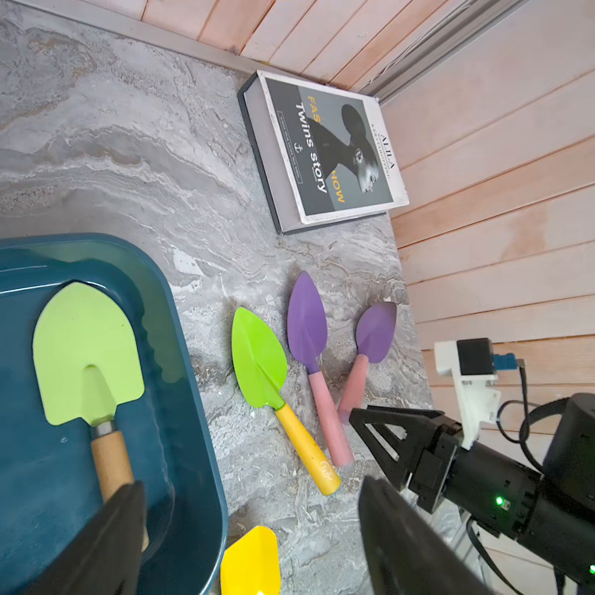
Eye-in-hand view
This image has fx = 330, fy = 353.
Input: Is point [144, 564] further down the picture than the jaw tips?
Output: Yes
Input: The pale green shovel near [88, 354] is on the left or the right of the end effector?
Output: Left
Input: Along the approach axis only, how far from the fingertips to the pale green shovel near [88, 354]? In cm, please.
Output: Approx. 15 centimeters
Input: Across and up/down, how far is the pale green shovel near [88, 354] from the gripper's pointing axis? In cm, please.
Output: Left: 13 centimeters and down: 6 centimeters
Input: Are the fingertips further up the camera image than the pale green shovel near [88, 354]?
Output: No
